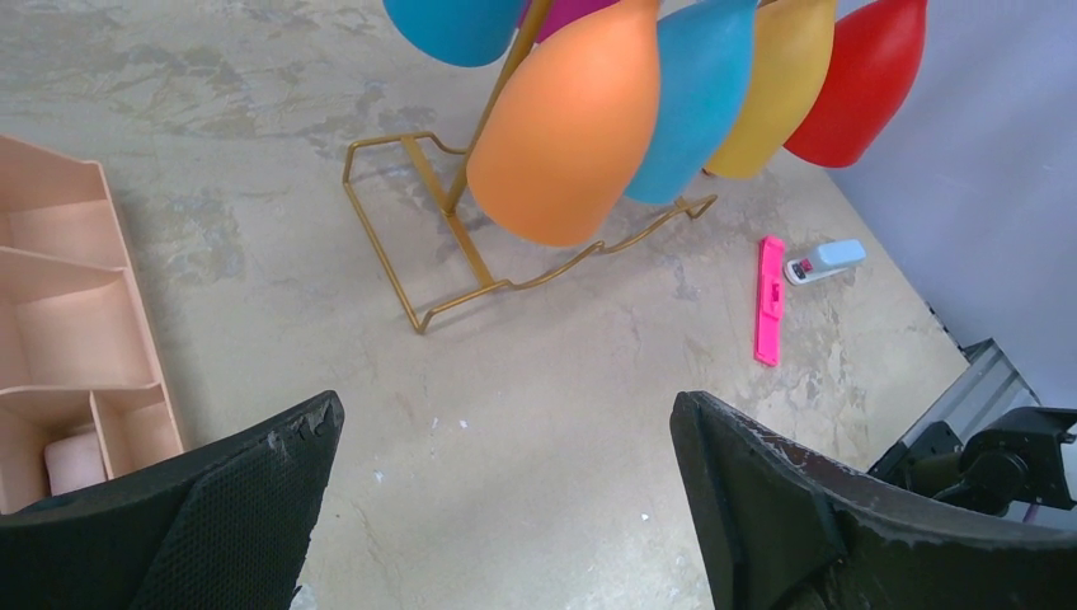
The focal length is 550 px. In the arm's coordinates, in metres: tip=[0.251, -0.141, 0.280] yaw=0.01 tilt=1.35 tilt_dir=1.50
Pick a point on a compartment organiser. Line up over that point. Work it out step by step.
Compartment organiser: pixel (57, 212)
Going straight down, the gripper lands at: (394, 528)
Offset right in the image ≈ -0.253 m
Offset up in the image ≈ 0.186 m
Image right, in the arm's axes = (cos(yaw), sin(yaw)) = (cos(0.01), sin(0.01)) = (1.000, 0.010)
Image up, in the arm's axes = (-sin(yaw), cos(yaw)) = (-0.010, 1.000)
Move = offset right · image right + offset up · image up = -0.253 · (1.000, 0.010) + 0.186 · (-0.010, 1.000) = (-0.255, 0.183) m
Goal = tip + move = (0.251, -0.141) + (-0.255, 0.183) = (-0.004, 0.042) m
Distance to move = √((-0.255)² + 0.183²) = 0.314 m
Lined up already (within 0.02 m)? 0.314 ≥ 0.02, so no
